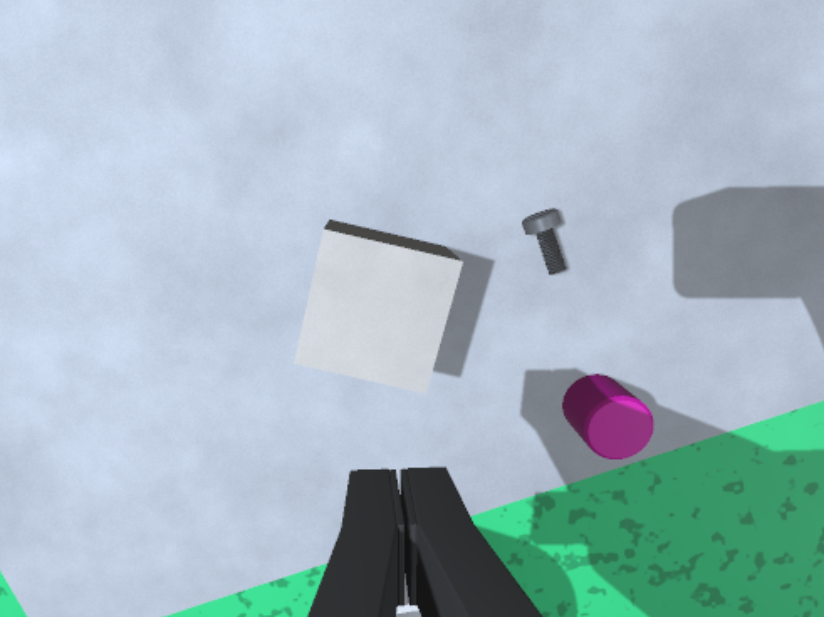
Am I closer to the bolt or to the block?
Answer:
the block
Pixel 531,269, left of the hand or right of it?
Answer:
right
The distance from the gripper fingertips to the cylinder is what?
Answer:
about 174 mm
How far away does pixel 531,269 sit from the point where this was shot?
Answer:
about 292 mm
